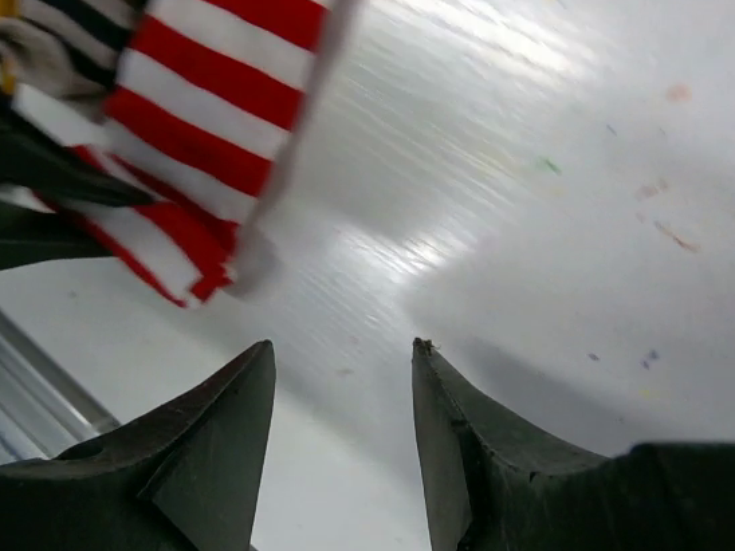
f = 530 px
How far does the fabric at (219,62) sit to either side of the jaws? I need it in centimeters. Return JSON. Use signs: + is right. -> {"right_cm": -4.9}
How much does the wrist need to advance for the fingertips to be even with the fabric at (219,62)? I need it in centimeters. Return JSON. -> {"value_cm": 11.4}
